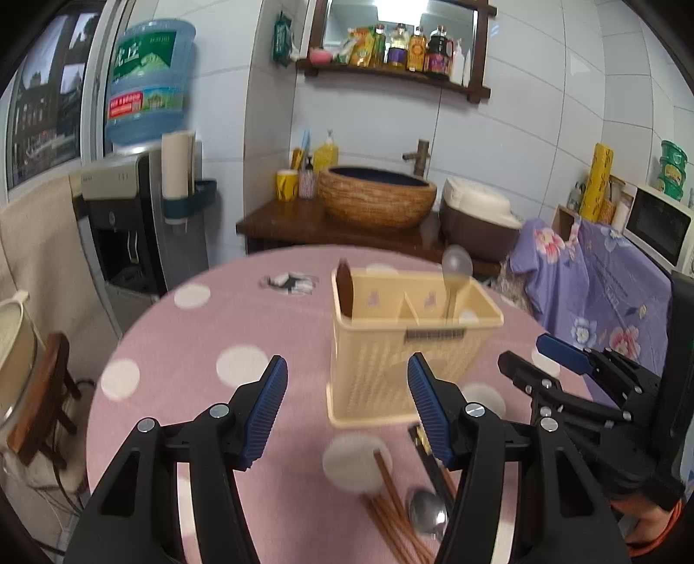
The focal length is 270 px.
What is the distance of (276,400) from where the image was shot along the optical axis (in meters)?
0.10

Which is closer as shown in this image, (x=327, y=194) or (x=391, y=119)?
(x=327, y=194)

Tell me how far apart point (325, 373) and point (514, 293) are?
26.56 inches

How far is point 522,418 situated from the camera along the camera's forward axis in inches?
10.78

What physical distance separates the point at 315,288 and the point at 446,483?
375 mm

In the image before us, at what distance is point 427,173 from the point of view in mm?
1001

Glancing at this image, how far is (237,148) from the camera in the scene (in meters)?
0.66

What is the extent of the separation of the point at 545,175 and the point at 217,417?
1377 millimetres

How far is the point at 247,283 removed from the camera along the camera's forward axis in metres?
0.47

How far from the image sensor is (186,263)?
0.75 m

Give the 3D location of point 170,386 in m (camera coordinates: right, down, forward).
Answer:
(-0.220, 0.119, 0.262)

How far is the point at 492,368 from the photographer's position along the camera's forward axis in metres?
0.35

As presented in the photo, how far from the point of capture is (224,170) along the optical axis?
700 millimetres

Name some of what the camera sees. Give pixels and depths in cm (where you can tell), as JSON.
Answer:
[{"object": "cream plastic utensil basket", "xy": [404, 347], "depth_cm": 19.6}, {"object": "round-bowled spoon", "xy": [456, 265], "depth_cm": 24.3}, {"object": "rice cooker", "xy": [477, 217], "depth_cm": 59.9}, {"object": "metal spoon", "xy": [427, 514]}, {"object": "woven basin", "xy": [378, 202], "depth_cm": 67.7}, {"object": "brown-handled utensil", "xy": [345, 286], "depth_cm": 22.7}]

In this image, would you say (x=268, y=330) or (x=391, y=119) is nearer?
(x=268, y=330)

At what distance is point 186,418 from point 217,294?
244mm

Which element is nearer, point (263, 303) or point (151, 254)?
point (263, 303)

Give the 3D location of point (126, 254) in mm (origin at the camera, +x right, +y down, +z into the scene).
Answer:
(-695, -117, 613)
